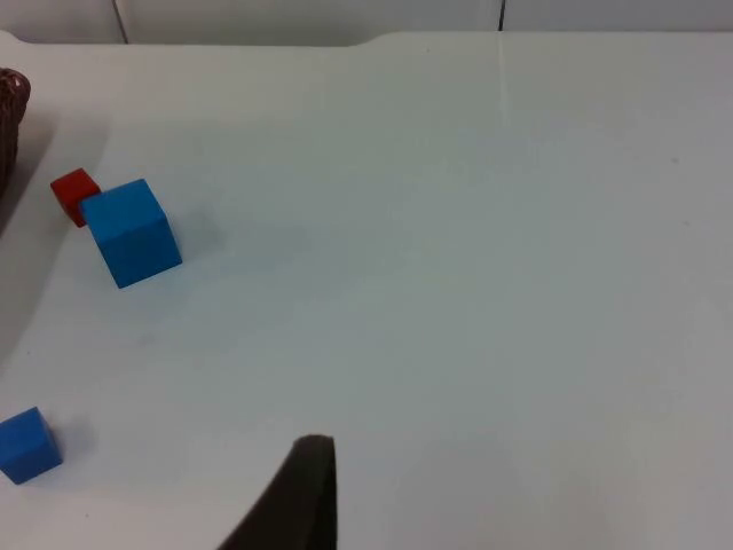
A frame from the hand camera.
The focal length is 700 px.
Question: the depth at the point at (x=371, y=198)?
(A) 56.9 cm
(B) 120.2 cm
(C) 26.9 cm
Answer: (A) 56.9 cm

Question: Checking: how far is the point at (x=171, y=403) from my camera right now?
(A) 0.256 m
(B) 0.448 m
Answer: (B) 0.448 m

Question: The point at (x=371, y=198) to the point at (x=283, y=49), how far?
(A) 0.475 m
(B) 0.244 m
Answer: (B) 0.244 m

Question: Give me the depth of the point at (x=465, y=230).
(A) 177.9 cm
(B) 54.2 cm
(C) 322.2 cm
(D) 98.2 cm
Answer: (B) 54.2 cm

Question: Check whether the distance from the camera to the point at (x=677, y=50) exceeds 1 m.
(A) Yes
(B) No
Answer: (B) No

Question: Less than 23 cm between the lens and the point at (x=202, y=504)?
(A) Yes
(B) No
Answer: (B) No

